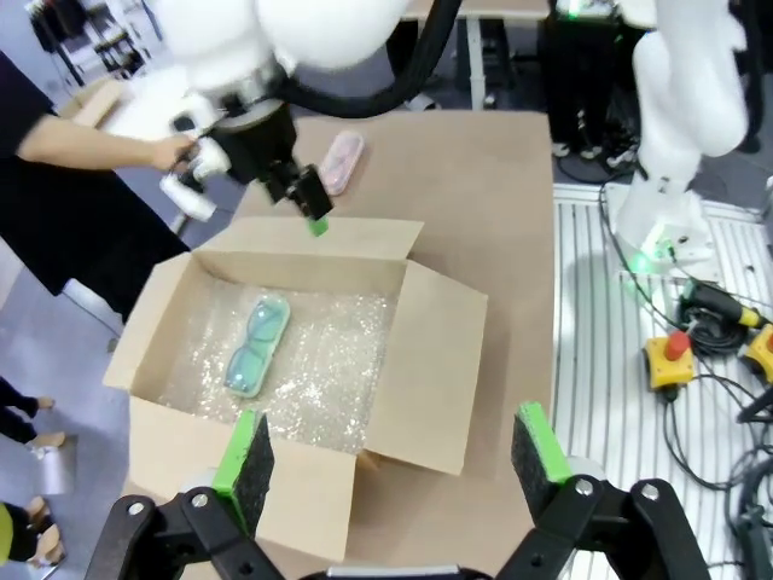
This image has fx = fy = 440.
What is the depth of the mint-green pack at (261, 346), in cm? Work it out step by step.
True size ≈ 5.0 cm
Edge pixels: (244, 339), (275, 352)
Size in pixels = sqrt((275 - 244)^2 + (352 - 339)^2) = 34 px
Depth = focal length * true size / size in pixels = 440 * 5.0 / 34 = 64.7 cm
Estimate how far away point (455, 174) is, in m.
0.77
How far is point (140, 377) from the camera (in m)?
0.58
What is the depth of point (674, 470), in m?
0.55
